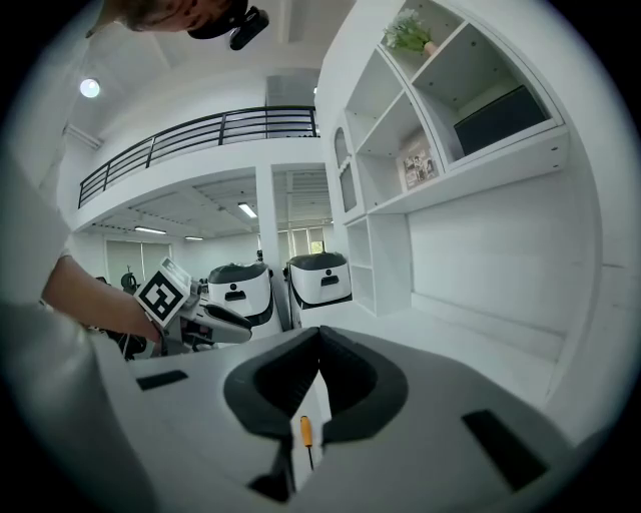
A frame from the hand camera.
(1) Estimate the camera's range to the point at column 313, row 208. Reply in plain English.
Solution: The depth at the point at column 313, row 208 is 4.61 m.
(2) The point at column 339, row 233 is how far from the camera? Reply in plain English.
Solution: From where the picture was taken, the point at column 339, row 233 is about 1.73 m away.
(3) the point at column 206, row 250 or the point at column 313, row 299 nearer to camera
Reply in plain English.
Solution: Between the point at column 313, row 299 and the point at column 206, row 250, the nearer to the camera turns out to be the point at column 313, row 299.
(4) what's the real distance the point at column 206, row 250 to the point at column 313, row 208
Reply in plain English.
Solution: The point at column 206, row 250 and the point at column 313, row 208 sit about 4.37 m from each other.
(5) Quick one: depth of the point at column 258, row 309? Reply in plain English.
Solution: The point at column 258, row 309 has a depth from the camera of 1.11 m.
(6) What's the depth of the point at column 211, row 282 in this frame? Reply in plain English.
Solution: The point at column 211, row 282 is at a depth of 1.03 m.
(7) distance camera the point at column 350, row 238
Reply in plain English.
Solution: The point at column 350, row 238 is at a depth of 0.91 m.
